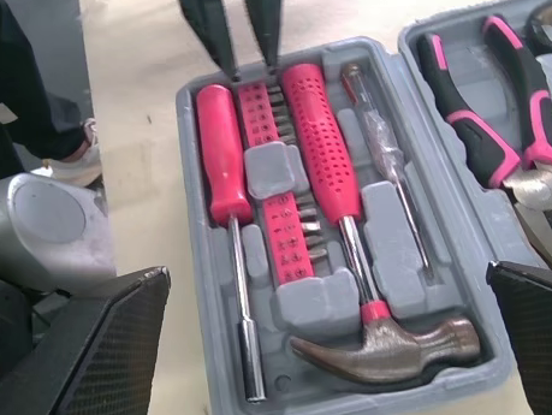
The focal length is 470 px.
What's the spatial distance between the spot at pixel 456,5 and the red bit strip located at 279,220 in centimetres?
19.1 centimetres

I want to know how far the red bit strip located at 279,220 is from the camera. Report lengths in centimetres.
21.9 centimetres

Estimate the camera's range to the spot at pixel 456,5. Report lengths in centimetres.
29.9 centimetres

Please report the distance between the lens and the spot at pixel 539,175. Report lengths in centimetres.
21.2 centimetres

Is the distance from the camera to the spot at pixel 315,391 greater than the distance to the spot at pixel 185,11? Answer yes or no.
no

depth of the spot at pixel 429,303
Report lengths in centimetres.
19.3 centimetres

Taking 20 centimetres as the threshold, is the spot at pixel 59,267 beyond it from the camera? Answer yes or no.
yes

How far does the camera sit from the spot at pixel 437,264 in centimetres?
20.1 centimetres

